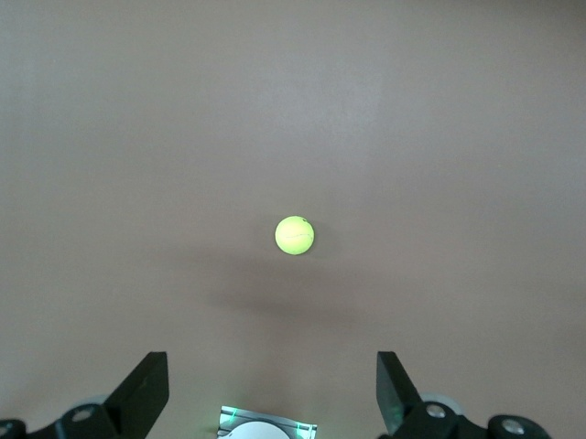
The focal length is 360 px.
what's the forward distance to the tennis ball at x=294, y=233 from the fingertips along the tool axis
Looks like 16.9 inches.
